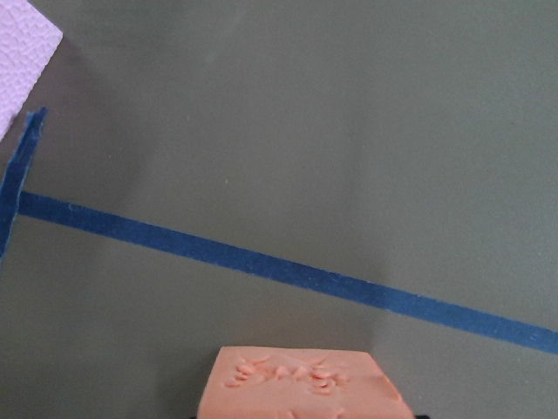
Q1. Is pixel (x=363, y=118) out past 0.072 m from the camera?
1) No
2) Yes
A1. 2

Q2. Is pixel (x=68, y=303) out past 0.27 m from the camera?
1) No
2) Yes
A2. 1

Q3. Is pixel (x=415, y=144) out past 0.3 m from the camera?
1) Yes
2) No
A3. 2

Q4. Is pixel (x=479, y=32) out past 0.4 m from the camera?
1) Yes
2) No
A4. 2

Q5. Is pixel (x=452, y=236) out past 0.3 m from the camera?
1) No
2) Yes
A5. 1

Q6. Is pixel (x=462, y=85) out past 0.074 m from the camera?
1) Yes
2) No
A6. 1

